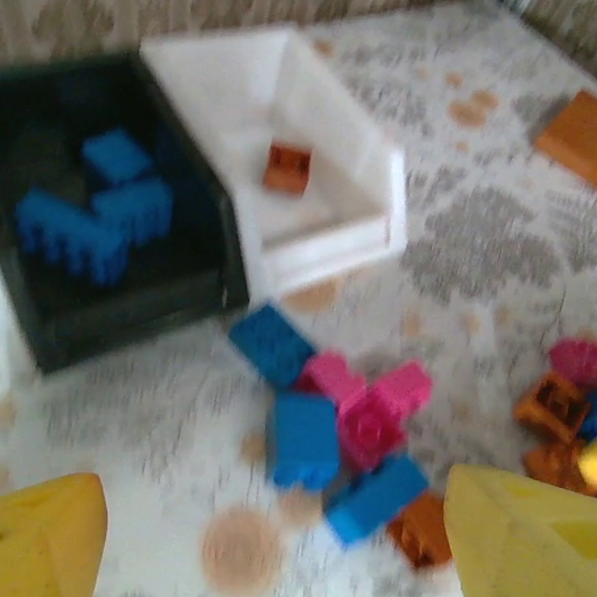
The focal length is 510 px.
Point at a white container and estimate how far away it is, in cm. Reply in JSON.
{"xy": [244, 89], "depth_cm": 39.2}
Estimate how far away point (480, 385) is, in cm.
33.4
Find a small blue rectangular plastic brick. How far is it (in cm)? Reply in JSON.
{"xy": [379, 496], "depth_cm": 25.1}
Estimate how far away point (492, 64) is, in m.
0.560
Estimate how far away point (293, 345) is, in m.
0.300
